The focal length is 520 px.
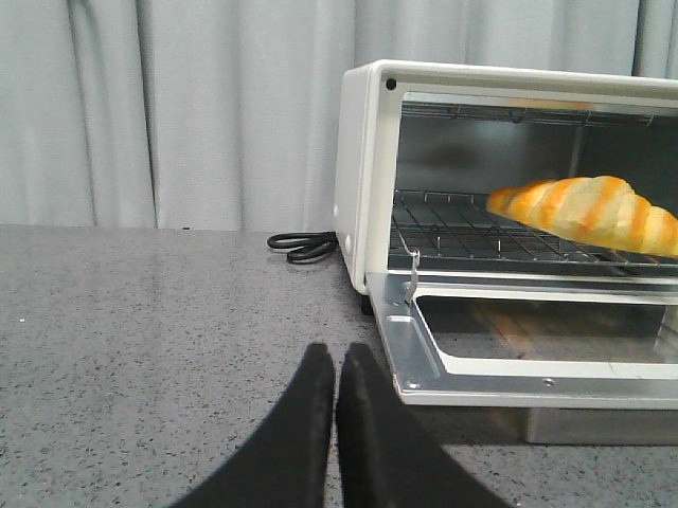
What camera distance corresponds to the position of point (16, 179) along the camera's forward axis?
64.3 centimetres

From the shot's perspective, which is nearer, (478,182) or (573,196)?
(573,196)

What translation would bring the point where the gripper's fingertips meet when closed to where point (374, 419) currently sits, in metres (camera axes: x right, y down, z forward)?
(0.006, -0.004, -0.036)

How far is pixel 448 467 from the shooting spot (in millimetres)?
69

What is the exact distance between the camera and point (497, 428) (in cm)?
30.2

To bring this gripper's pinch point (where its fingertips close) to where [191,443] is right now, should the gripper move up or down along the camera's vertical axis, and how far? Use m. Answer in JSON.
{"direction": "down", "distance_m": 0.077}

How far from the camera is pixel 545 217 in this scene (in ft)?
1.379

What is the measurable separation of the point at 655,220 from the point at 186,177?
1.655ft

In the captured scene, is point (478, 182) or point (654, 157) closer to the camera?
point (654, 157)

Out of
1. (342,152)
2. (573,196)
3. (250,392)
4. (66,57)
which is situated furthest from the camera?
(66,57)

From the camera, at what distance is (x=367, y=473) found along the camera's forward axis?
6.8 cm

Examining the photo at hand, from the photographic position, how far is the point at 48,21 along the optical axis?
1.950 ft

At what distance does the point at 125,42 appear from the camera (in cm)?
60.3

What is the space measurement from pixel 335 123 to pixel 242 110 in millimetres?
119

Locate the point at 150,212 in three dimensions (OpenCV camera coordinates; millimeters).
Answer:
(-240, -26, 666)

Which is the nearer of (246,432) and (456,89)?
(246,432)

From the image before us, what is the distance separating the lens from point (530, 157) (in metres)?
0.624

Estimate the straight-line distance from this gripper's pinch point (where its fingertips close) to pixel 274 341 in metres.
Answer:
0.281

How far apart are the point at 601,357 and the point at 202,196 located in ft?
1.572

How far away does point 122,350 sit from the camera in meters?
0.364

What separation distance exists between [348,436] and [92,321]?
1.220 feet

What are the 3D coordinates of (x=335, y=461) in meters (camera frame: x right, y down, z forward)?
(-0.001, 0.043, 0.099)

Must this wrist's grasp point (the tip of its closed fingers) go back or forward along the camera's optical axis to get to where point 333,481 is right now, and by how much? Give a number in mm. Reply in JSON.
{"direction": "back", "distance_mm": 20}

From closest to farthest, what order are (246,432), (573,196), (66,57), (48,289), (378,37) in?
(246,432)
(573,196)
(48,289)
(66,57)
(378,37)

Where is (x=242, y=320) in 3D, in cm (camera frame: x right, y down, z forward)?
(-7.9, 7.1, 42.2)

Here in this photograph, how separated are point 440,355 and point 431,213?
35.0cm

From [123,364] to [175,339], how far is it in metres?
0.045
